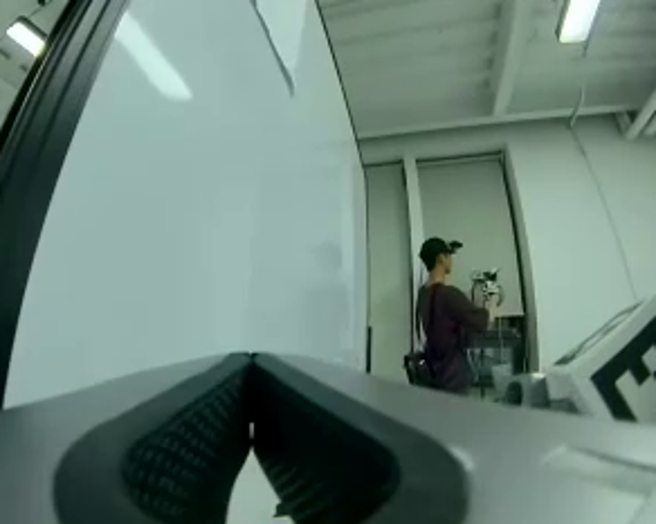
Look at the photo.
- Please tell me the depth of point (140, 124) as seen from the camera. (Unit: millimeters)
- 105 millimeters.
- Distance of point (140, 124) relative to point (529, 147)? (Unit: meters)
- 2.565 meters.
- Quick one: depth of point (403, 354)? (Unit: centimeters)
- 208.3 centimeters.
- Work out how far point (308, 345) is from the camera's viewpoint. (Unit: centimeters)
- 37.0 centimeters.
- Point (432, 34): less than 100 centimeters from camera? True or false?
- False.
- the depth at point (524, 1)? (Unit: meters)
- 1.142 meters.
